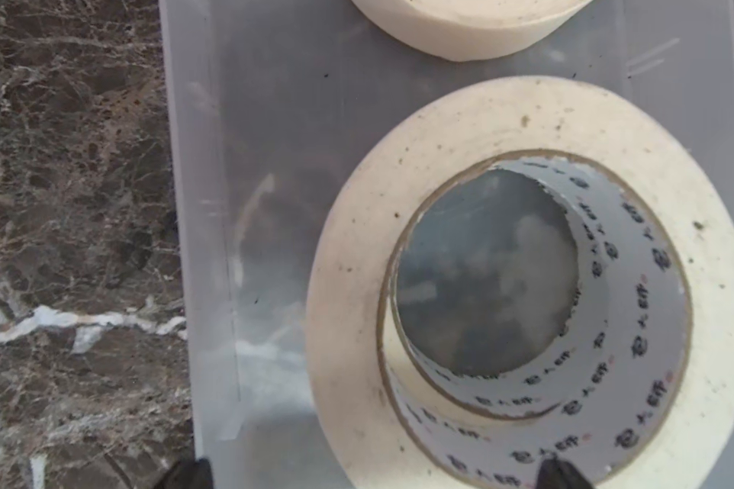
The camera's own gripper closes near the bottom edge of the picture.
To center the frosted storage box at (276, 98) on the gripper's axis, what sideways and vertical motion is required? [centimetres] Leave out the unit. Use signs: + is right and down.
-4, -3
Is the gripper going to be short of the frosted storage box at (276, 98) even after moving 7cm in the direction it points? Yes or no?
Yes
